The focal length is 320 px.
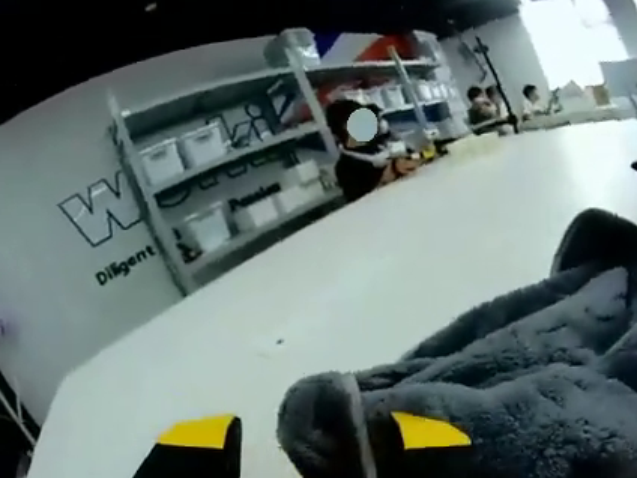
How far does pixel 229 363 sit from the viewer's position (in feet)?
1.321

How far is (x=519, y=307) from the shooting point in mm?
203

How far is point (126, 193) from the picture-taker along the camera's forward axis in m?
2.223

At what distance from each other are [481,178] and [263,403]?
2.788 ft

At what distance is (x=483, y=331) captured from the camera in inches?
8.22

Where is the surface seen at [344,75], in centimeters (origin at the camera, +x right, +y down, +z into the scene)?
(29.8, -183.3, 323.4)

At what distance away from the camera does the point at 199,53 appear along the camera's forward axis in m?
2.617

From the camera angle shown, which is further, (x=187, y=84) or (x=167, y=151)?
(x=187, y=84)

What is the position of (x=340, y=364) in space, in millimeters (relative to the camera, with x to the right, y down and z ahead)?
(23, 126, 304)

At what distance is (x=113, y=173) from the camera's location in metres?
2.161

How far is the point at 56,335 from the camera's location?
5.685ft

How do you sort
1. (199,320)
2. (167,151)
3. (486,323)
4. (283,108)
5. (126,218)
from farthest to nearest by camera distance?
(283,108) → (126,218) → (167,151) → (199,320) → (486,323)

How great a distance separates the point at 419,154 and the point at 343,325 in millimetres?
1244

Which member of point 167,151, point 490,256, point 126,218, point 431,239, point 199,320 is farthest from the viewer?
point 126,218

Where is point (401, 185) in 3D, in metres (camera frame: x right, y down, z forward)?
(0.337, -0.221, 1.257)

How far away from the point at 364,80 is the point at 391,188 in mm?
3130

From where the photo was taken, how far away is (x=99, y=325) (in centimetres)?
199.3

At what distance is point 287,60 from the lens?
103.39 inches

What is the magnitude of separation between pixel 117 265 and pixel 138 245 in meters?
0.235

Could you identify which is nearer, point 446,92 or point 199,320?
point 199,320

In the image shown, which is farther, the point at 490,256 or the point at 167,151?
the point at 167,151

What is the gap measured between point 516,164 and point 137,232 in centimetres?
250.4

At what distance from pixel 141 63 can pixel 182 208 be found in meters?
1.487
